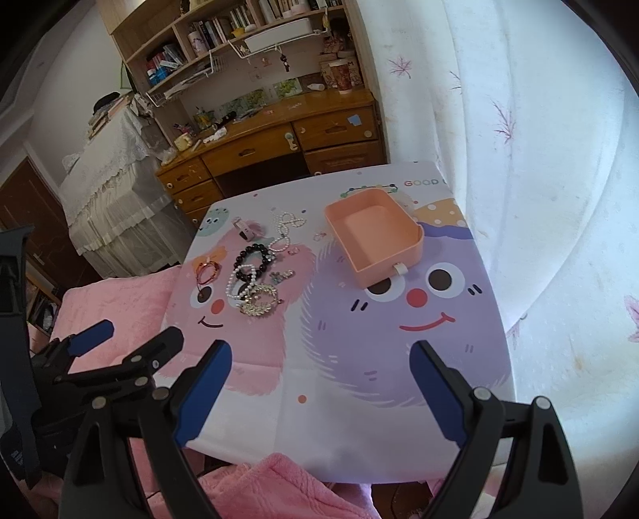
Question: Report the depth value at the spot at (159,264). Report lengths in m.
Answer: 1.559 meters

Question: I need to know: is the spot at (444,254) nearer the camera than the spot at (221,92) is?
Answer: Yep

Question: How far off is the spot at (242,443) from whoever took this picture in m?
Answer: 0.290 meters

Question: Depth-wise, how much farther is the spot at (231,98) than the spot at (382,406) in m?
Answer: 0.881 meters

